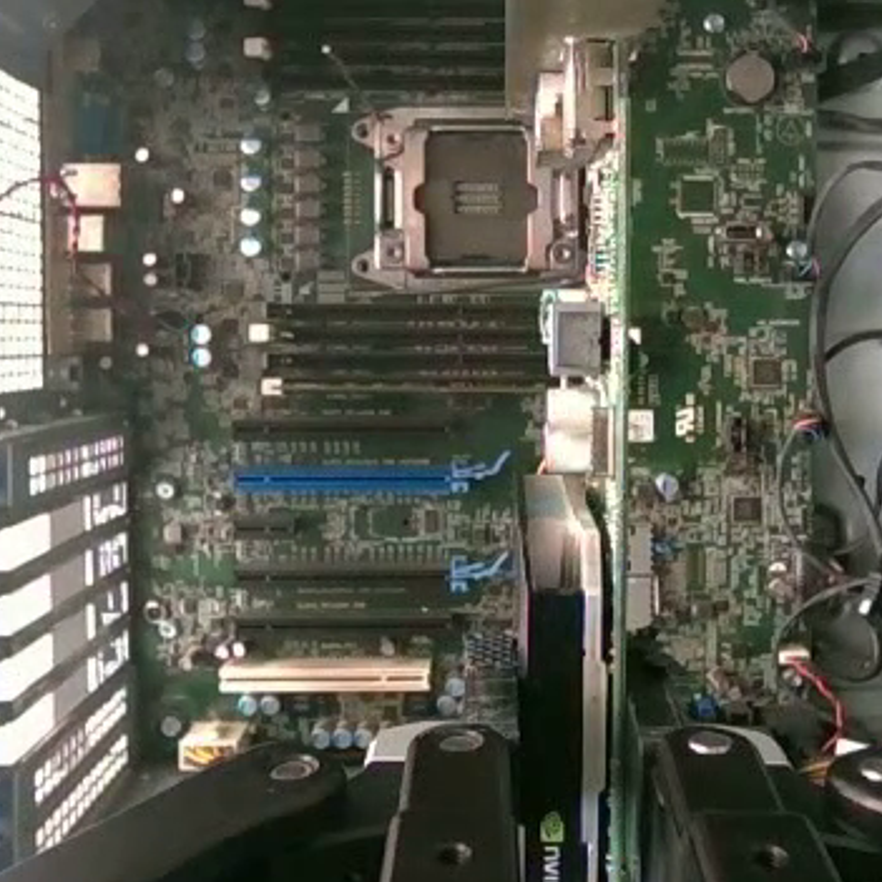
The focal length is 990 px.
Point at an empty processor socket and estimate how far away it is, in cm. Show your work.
Pixel: (438, 189)
Opposite edges: (467, 109), (467, 285)
Apparent size = 285 - 109 = 176 px
True size ≈ 7.2 cm
Distance from the camera = focal length * true size / apparent size = 990 * 7.2 / 176 = 40.5 cm
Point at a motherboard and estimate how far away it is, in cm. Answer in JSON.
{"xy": [350, 257], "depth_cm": 41.0}
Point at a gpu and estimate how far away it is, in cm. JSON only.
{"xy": [564, 694], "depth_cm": 12.5}
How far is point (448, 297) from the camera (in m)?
0.410
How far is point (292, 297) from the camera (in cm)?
41.0
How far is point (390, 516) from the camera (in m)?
0.415
